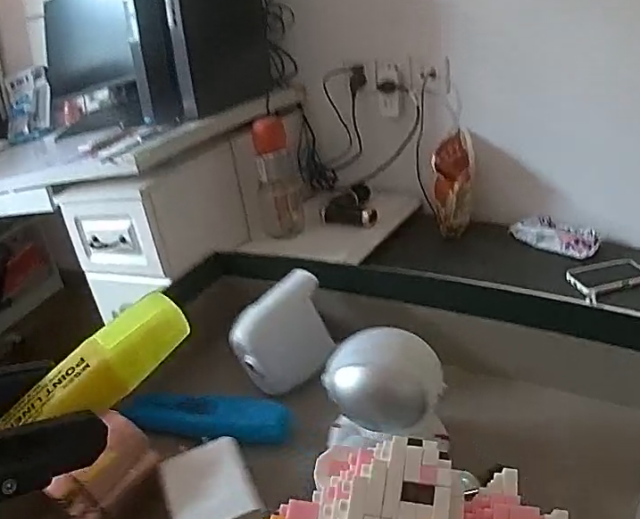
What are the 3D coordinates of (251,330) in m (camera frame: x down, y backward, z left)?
(0.035, -0.279, 0.035)

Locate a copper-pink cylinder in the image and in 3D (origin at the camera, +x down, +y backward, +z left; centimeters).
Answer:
(107, 481), at (8.8, -21.2, 9.5)

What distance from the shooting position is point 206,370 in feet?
1.035

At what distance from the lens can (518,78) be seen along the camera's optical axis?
104.4cm

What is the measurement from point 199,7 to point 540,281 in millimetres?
863

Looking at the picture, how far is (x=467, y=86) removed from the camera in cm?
110.8

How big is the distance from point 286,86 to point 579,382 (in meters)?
1.186

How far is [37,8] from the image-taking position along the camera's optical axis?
1687 mm

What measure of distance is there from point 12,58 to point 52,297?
3.433 ft

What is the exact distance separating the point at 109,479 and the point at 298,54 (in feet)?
3.992

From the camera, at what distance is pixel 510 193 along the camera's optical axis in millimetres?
1157

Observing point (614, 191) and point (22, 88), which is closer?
point (614, 191)

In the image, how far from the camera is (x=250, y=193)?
1183 mm

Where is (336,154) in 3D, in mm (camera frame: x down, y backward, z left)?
(-255, -1323, -34)

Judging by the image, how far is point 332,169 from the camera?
134.6 cm

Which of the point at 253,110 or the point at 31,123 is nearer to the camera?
the point at 253,110

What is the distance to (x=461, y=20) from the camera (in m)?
1.054

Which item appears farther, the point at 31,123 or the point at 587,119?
the point at 31,123

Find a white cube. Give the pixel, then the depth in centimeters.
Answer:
(210, 504), 20.4 centimeters
